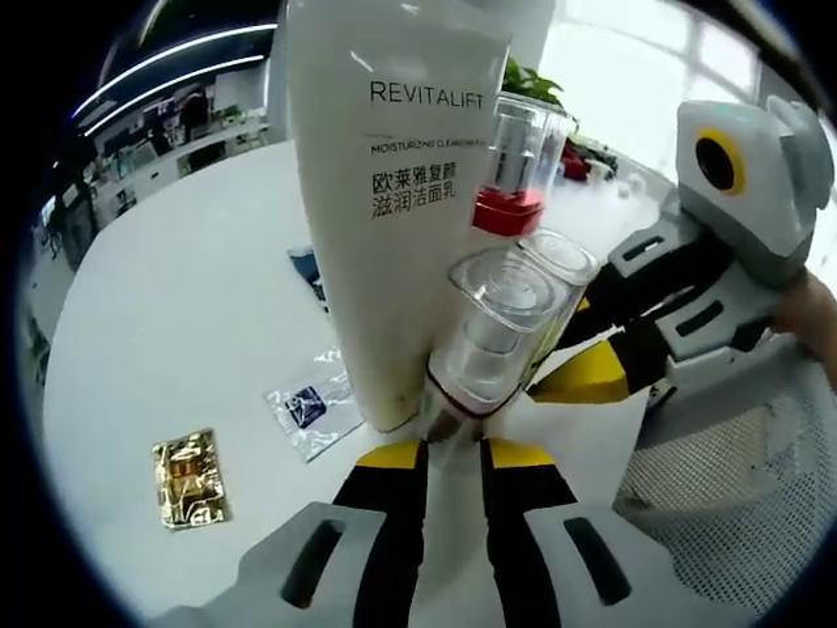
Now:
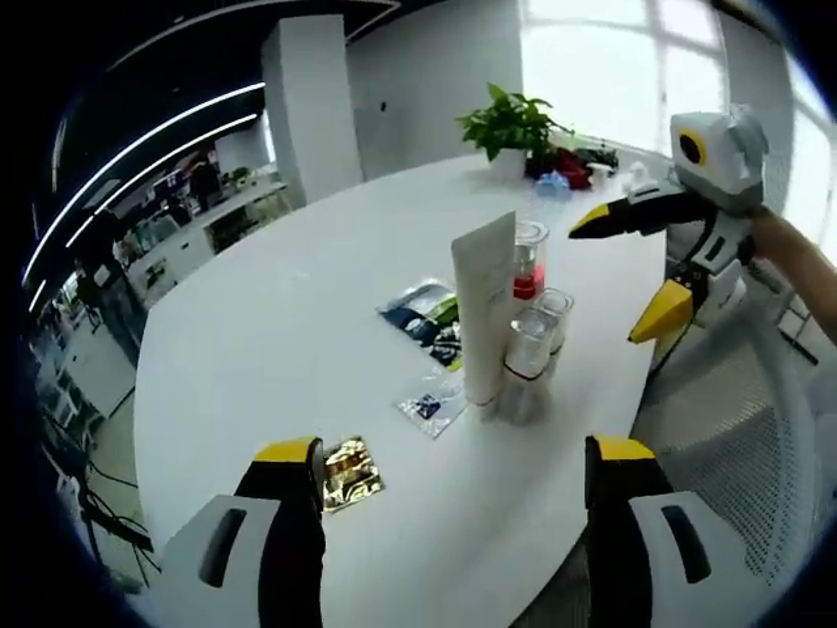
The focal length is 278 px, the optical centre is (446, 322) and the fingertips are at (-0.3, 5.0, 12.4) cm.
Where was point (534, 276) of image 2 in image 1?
[525, 195]
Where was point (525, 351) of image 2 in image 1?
[471, 353]
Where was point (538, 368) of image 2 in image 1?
[495, 395]
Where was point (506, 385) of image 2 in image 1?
[428, 409]
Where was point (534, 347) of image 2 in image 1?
[496, 347]
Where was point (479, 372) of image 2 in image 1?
[371, 375]
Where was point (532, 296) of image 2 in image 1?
[514, 236]
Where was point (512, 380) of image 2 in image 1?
[438, 404]
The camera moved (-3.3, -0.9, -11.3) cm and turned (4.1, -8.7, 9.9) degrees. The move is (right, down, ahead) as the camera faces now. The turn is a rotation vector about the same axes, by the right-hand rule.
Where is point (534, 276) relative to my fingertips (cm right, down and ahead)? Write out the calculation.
Same point in image 1: (525, 195)
Lens distortion: small
With the camera's turn undone = (525, 195) rotated by (-4.1, 8.7, -9.9) degrees = (547, 197)
Disparity in y = 197 − 276 = -79 px
Pixels from centre = 197 − 322 = -125 px
Depth = (focal length × move down − pixels from centre × move ahead) ÷ disparity = (278 × (-0.9) − (-125) × (-11.3)) ÷ (-79) = (-250.2 − 1412.5) ÷ (-79) = -1662.7 ÷ (-79) = 21.0 cm
Right of the camera ≈ 7.0 cm
Down from the camera ≈ -3.6 cm
Offset = (right, down, depth) − fingertips = (7.0, -3.6, 21.0) − (-0.3, 5.0, 12.4) = (7.3, -8.6, 8.6) cm
Would the fingertips close on that exact spot? no
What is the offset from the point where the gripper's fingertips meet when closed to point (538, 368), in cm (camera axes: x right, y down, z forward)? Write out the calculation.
Same point in image 1: (495, 395)
Lens distortion: small
With the camera's turn undone = (495, 395) rotated by (-4.1, 8.7, -9.9) degrees = (556, 406)
Disparity in y = 406 − 368 = 38 px
Pixels from centre = 406 − 322 = 84 px
Depth = (focal length × move down − pixels from centre × move ahead) ÷ disparity = (278 × (-0.9) − 84 × (-11.3)) ÷ 38 = (-250.2 − (-949.2)) ÷ 38 = 699 ÷ 38 = 18.4 cm
Right of the camera ≈ 6.4 cm
Down from the camera ≈ 3.2 cm
Offset = (right, down, depth) − fingertips = (6.4, 3.2, 18.4) − (-0.3, 5.0, 12.4) = (6.7, -1.8, 6.0) cm
Would the fingertips close on that exact spot? no
